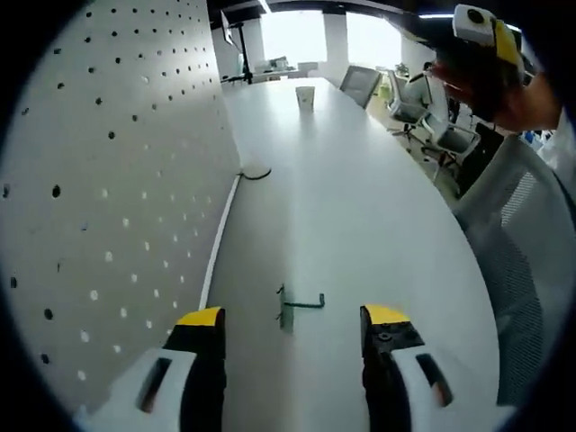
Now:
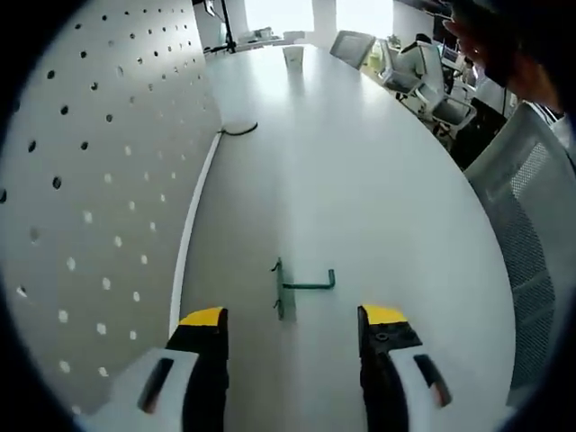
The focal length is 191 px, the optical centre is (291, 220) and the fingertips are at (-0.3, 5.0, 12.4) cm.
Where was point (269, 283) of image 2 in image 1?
[274, 301]
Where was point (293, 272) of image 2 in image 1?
[294, 293]
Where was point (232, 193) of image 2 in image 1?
[249, 231]
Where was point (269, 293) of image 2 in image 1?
[274, 309]
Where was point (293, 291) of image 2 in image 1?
[293, 308]
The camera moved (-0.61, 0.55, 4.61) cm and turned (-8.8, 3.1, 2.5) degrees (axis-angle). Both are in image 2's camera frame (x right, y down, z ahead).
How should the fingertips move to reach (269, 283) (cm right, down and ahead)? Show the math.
In image 1: (274, 301)
Lens distortion: too large to triangulate
Estimated depth ≈ 13.5 cm
Right of the camera ≈ -1.6 cm
Down from the camera ≈ 4.7 cm
From the fingertips = (right, down, depth) − fingertips = (-1.6, 4.7, 13.5) − (-0.3, 5.0, 12.4) = (-1.3, -0.3, 1.1) cm
Between the fingers? maybe
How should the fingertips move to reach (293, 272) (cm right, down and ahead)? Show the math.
In image 1: (294, 293)
Lens distortion: too large to triangulate
Estimated depth ≈ 13.9 cm
Right of the camera = (x − centre x) × depth ÷ focal length = (293 − 291) × 13.9 ÷ 191 = 0.1 cm
Down from the camera = (y − centre y) × depth ÷ focal length = (272 − 220) × 13.9 ÷ 191 = 3.8 cm
From the fingertips = (right, down, depth) − fingertips = (0.1, 3.8, 13.9) − (-0.3, 5.0, 12.4) = (0.4, -1.2, 1.5) cm
Between the fingers? maybe
